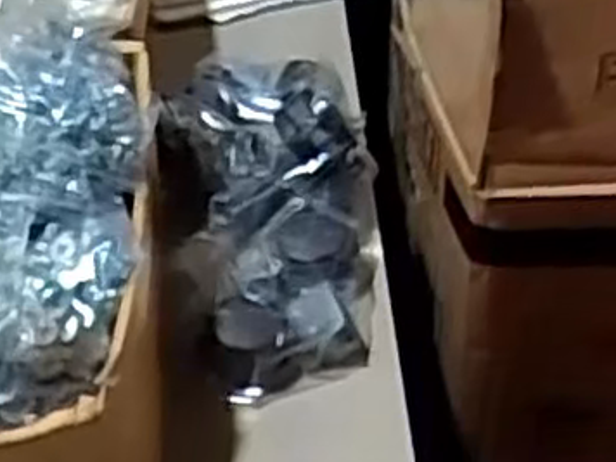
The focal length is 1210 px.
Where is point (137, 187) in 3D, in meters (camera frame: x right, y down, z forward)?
(-0.084, -0.021, 0.593)

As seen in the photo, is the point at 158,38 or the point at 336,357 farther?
the point at 158,38

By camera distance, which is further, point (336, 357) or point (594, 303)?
point (594, 303)

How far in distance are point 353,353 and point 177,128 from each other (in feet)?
0.559

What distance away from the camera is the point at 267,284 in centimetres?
68.0

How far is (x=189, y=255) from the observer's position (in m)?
0.727

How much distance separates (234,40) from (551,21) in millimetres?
362

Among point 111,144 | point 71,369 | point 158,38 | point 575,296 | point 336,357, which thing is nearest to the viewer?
point 71,369

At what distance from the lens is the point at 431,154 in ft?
2.593

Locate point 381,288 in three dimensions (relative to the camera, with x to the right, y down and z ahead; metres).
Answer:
(0.043, 0.034, 0.737)

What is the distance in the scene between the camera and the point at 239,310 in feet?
2.164

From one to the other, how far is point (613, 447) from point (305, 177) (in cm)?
29.2

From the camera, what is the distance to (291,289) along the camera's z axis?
681 millimetres

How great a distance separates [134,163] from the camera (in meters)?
0.598

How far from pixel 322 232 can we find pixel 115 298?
178mm

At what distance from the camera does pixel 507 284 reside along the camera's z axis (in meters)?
0.739

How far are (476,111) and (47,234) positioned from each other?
349 millimetres

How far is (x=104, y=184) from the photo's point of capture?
58.6cm

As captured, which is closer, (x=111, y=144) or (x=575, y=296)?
(x=111, y=144)

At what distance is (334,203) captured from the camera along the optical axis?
733mm

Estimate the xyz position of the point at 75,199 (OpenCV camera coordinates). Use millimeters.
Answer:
(-112, -15, 576)

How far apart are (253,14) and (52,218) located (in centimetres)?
40.7

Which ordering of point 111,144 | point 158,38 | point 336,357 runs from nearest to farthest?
point 111,144
point 336,357
point 158,38
